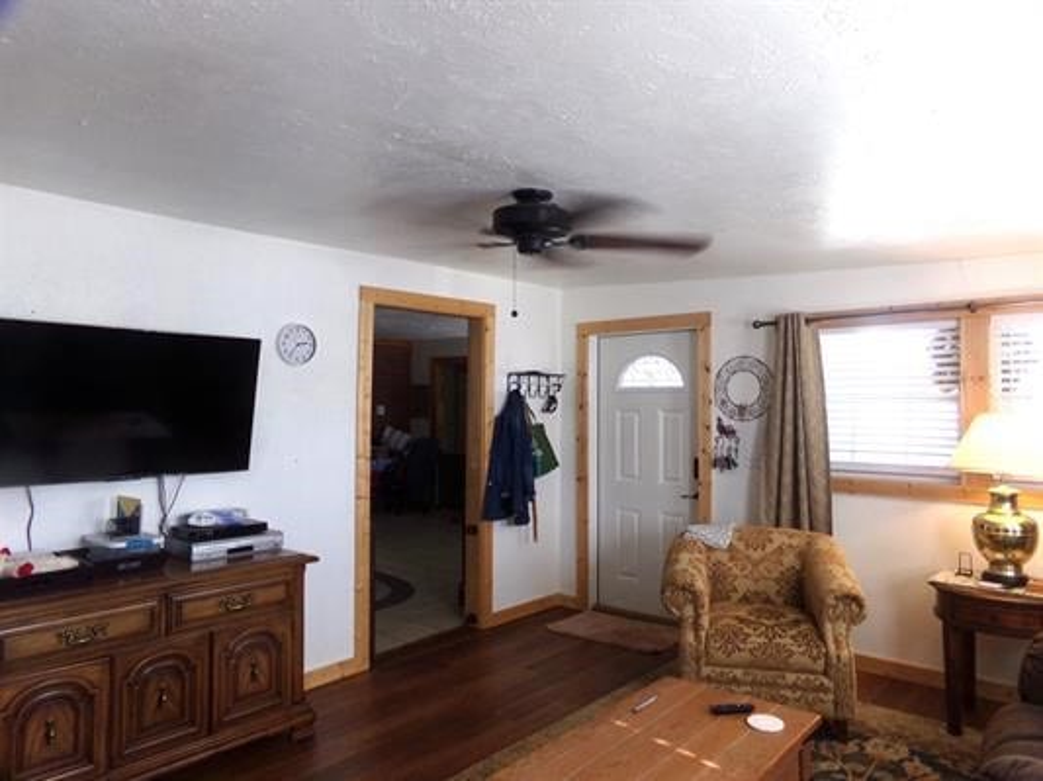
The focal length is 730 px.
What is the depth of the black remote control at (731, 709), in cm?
254.3
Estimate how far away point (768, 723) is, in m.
2.46
